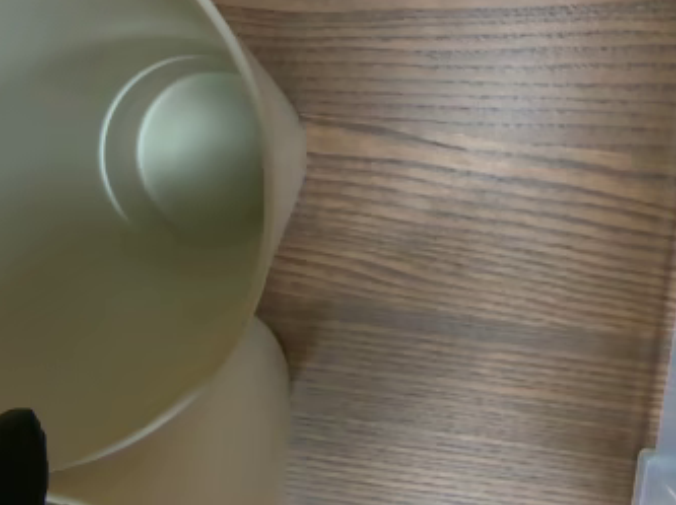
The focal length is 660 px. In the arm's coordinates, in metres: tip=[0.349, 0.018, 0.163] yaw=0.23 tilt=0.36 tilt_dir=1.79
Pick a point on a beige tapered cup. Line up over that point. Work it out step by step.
Beige tapered cup: at (13, 134)
Spot straight below the gripper: (370, 254)
Offset right in the image ≈ -0.099 m
Offset up in the image ≈ 0.047 m
Image right, in the arm's axes = (cos(yaw), sin(yaw)) = (cos(0.23), sin(0.23)) = (0.974, 0.228)
Image up, in the arm's axes = (-sin(yaw), cos(yaw)) = (-0.228, 0.974)
Move = offset right × image right + offset up × image up = -0.099 × (0.974, 0.228) + 0.047 × (-0.228, 0.974) = (-0.107, 0.023) m
Goal = tip + move = (0.349, 0.018) + (-0.107, 0.023) = (0.242, 0.041) m
Distance to move = √((-0.107)² + 0.023²) = 0.109 m
Already lined up (within 0.02 m)? 0.109 ≥ 0.02, so no
